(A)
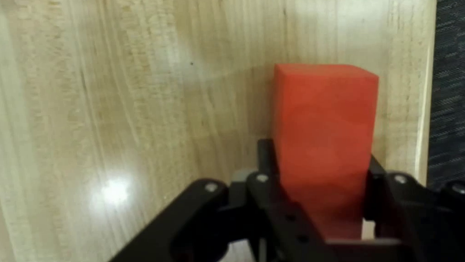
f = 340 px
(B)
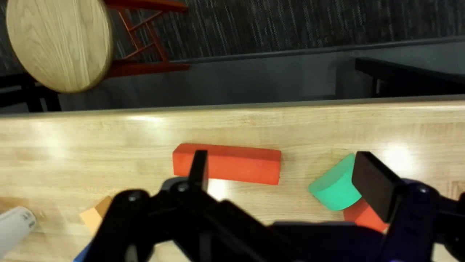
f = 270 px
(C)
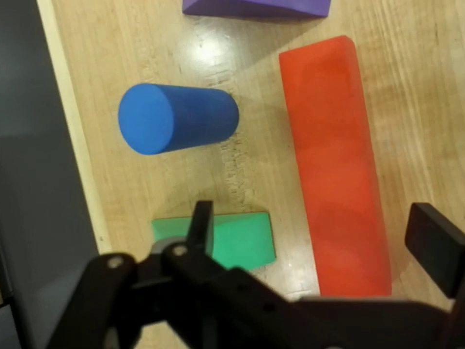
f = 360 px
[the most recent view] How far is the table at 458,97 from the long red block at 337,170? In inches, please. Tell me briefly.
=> roughly 3.1 in
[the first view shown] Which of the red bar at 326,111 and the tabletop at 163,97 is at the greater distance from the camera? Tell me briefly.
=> Farther: the tabletop
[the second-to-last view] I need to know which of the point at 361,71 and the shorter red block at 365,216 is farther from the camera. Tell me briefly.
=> The farther one is the point at 361,71.
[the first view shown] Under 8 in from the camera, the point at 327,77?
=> yes
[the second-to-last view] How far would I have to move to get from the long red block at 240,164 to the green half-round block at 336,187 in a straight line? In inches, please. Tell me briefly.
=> It comes to 5.0 in.
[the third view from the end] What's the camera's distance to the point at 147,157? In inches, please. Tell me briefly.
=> Approximately 7.2 in.
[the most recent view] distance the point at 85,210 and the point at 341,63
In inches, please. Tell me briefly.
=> I get 73.0 in.
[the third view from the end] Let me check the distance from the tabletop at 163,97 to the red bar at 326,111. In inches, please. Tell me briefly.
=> Best guess: 3.4 in.
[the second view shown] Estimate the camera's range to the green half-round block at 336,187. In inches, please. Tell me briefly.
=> Close to 13.4 in.
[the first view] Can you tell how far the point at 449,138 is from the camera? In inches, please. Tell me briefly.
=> The depth is 47.9 in.
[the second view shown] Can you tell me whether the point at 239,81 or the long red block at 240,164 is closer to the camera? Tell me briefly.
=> It looks like the long red block at 240,164 is nearer.
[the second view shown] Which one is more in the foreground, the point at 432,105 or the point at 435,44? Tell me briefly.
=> The point at 432,105 is in front.
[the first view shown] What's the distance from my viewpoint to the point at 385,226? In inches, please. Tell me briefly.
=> Estimated at 4.8 in.
